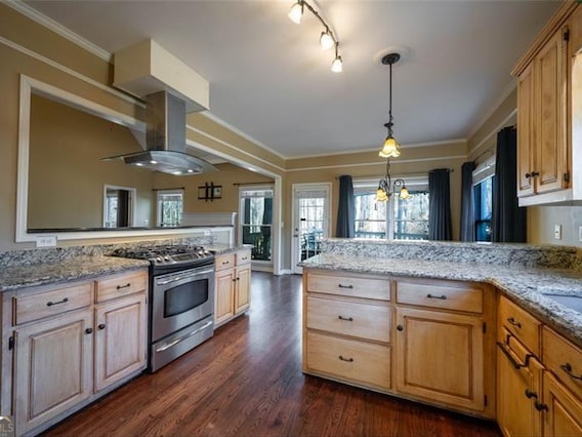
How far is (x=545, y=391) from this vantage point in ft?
3.76

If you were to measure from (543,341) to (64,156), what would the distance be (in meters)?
6.19

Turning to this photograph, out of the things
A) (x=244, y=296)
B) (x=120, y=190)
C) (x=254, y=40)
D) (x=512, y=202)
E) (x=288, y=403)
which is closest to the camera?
(x=288, y=403)

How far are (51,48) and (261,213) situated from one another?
15.9 ft

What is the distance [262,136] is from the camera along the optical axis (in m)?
4.73

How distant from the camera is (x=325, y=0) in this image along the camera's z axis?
5.93 feet

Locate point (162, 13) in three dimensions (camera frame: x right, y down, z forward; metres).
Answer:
(-0.94, -1.49, 1.90)

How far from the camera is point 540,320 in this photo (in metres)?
1.19

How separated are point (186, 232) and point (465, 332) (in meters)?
2.94

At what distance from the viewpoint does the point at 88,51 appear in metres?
2.18

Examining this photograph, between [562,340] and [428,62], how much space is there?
2443mm

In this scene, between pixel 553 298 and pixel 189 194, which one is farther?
pixel 189 194

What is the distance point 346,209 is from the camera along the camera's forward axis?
557 cm

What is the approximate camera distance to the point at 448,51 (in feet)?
7.88

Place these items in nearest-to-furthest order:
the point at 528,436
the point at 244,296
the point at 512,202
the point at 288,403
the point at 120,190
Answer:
the point at 528,436
the point at 288,403
the point at 512,202
the point at 244,296
the point at 120,190

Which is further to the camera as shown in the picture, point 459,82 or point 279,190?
point 279,190

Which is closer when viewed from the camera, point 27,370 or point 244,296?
point 27,370

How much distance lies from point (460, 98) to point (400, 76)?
1092 mm

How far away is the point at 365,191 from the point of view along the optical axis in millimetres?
5748

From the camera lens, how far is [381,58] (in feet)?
8.13

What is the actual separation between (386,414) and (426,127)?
406 centimetres

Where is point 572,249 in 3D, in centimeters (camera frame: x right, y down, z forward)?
(194, 22, 195)

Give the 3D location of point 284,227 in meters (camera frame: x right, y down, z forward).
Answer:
(-0.18, 0.20, 6.22)
